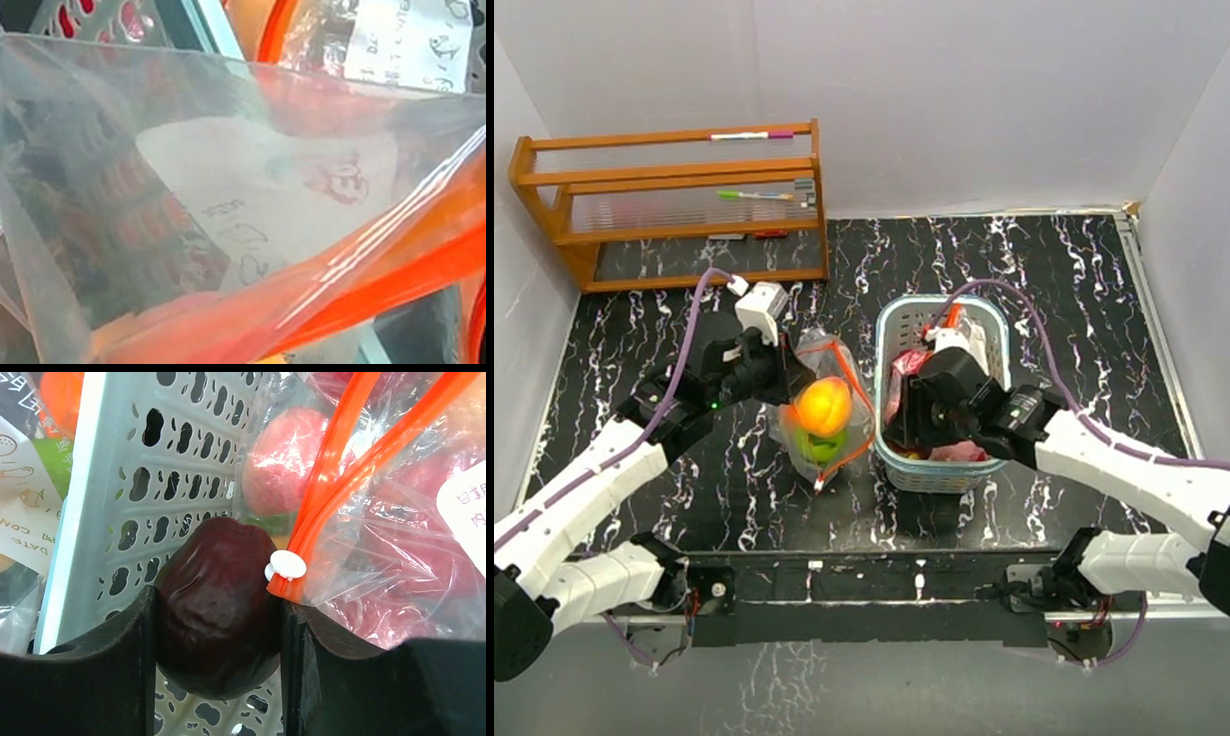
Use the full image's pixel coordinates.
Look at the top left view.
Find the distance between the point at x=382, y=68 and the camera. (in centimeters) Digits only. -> 35.0
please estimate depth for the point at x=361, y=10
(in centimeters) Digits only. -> 35.0
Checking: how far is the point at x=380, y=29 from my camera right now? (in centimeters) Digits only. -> 35.2
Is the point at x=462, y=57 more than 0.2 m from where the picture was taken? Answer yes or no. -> Yes.
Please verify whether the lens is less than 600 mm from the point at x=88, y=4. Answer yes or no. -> Yes.
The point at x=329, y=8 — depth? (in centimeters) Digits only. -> 34.9
